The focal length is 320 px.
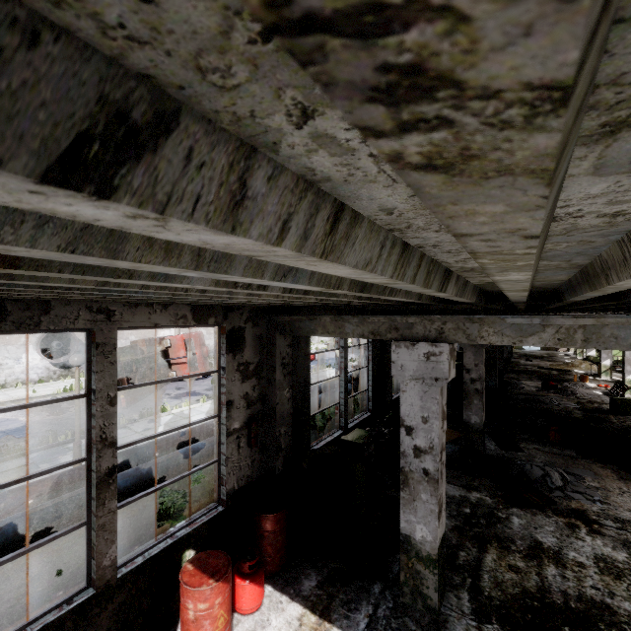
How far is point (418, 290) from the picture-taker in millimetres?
2102

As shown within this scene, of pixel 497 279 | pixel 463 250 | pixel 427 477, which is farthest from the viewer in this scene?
pixel 427 477

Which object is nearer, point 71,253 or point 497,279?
point 71,253

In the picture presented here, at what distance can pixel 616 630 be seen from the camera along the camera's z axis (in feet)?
14.2

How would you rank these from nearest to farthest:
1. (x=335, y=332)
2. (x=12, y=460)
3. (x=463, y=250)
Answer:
(x=463, y=250), (x=335, y=332), (x=12, y=460)

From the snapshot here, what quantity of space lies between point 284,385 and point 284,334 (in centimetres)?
105

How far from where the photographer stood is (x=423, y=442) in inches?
181

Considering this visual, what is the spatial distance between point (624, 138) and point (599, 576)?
779cm

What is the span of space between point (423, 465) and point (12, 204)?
5176 millimetres

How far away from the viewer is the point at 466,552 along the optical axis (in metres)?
5.76

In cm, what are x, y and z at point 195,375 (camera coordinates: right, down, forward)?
(-193, 96, 508)

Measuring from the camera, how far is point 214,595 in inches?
153

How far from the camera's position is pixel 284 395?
6.40 metres

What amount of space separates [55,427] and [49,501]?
30.3 ft

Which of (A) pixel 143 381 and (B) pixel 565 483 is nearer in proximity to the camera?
(B) pixel 565 483

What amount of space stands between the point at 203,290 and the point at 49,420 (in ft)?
51.2

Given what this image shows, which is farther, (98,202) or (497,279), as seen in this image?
(497,279)

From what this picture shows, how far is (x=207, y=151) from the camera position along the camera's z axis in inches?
21.4

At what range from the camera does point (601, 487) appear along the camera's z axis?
794 cm

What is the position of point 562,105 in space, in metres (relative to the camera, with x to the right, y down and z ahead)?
(0.19, -0.16, 0.24)

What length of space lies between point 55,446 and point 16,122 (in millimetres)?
14002

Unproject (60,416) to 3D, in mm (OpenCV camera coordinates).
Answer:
(-11107, 4404, 13750)

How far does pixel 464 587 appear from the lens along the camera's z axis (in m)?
5.03
